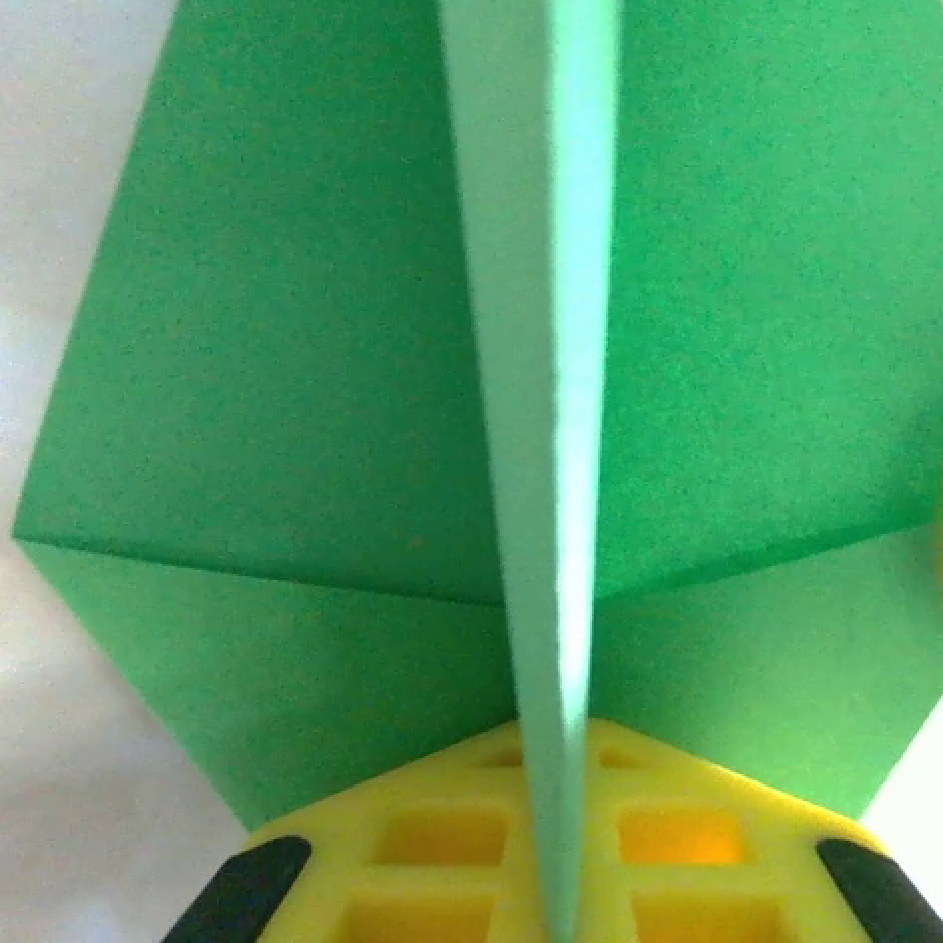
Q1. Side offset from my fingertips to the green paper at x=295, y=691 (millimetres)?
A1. 25 millimetres to the left to line up with the green paper at x=295, y=691.

